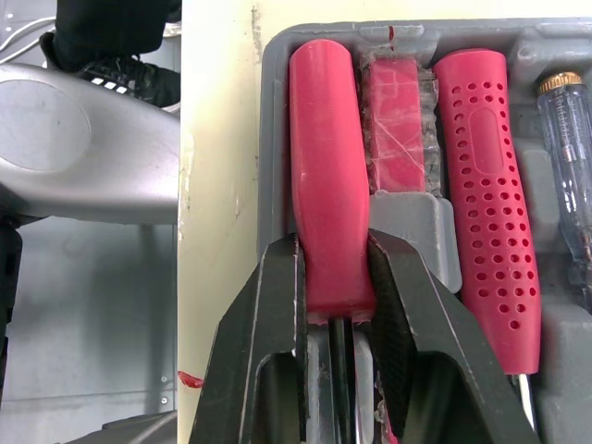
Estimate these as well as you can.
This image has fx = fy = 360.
the smooth red handle near x=329, y=179 width across = 20 mm
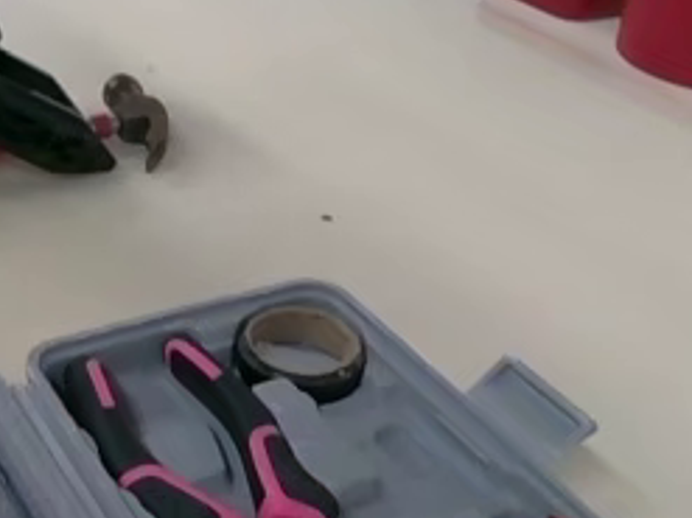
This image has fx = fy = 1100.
the tape roll width across = 43 mm
